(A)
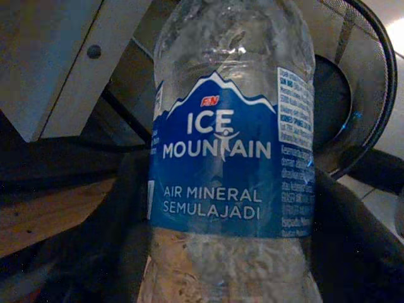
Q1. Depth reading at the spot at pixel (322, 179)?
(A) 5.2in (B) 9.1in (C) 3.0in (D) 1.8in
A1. (C)

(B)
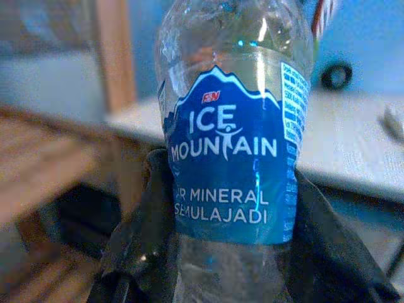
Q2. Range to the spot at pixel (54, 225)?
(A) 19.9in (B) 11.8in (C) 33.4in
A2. (C)

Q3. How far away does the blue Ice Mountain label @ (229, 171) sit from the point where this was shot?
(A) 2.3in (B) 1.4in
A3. (A)

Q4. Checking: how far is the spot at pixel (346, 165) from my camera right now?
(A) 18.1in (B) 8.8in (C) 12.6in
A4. (C)

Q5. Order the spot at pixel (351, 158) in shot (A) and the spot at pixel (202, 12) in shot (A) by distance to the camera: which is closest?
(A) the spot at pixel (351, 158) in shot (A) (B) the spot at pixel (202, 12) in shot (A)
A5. (B)

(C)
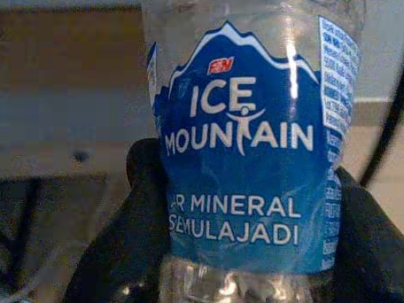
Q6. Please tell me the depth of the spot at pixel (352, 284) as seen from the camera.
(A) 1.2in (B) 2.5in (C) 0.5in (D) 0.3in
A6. (B)

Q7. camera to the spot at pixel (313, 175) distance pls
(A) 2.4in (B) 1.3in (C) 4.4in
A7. (A)

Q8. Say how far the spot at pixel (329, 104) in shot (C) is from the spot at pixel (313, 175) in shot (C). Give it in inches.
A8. 0.5in

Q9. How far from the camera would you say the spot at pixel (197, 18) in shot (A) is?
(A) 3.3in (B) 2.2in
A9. (A)

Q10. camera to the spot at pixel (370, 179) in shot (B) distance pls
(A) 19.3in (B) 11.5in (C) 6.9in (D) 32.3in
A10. (B)

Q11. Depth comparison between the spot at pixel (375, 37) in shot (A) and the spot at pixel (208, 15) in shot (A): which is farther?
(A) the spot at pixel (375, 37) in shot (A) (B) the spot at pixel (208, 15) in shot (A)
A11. (A)

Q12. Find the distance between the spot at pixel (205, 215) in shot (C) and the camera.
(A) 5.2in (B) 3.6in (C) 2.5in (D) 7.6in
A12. (C)

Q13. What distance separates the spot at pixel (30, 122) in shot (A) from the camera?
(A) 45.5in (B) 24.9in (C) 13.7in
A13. (C)

